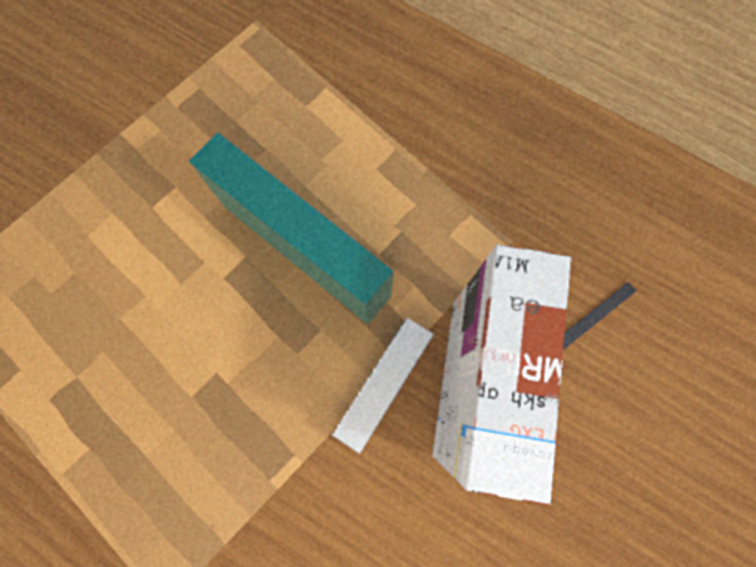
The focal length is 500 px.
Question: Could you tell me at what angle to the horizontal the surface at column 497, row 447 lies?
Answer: approximately 0 deg

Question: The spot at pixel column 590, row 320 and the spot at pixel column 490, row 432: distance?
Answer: approximately 8.9in

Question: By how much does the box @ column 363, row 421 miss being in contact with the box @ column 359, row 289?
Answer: approximately 0.9in

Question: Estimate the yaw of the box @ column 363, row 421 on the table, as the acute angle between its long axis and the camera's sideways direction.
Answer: approximately 57 deg

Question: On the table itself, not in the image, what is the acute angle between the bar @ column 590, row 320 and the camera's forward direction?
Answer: approximately 54 deg

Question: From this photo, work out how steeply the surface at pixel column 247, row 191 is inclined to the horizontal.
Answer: approximately 0 deg

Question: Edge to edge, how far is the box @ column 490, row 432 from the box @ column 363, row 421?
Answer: approximately 0.6in

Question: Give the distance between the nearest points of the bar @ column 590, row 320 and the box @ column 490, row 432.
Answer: approximately 1.7in

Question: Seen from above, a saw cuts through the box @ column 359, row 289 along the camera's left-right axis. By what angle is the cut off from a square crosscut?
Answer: approximately 50 deg

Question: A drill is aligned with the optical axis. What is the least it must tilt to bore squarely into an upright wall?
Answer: approximately 76 deg

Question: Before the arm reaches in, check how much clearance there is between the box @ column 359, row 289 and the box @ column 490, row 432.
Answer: approximately 2.2in

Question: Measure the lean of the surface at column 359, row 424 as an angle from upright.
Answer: approximately 90 deg

